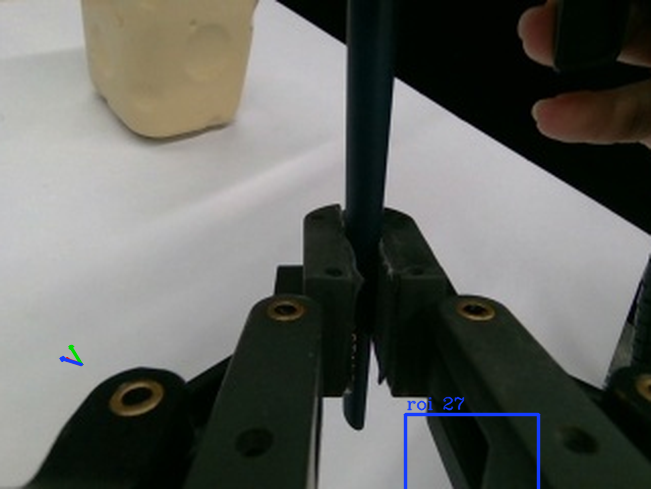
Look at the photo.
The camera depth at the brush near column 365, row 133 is 0.08 meters.
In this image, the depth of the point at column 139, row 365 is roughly 0.19 meters.
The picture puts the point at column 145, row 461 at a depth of 0.05 meters.
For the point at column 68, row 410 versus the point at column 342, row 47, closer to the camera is the point at column 68, row 410.
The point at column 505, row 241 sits 0.32 meters from the camera.
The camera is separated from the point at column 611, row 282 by 0.32 meters.
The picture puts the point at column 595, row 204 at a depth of 0.39 meters.
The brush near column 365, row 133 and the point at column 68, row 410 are 0.16 meters apart.
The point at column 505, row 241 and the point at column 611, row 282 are 0.08 meters apart.
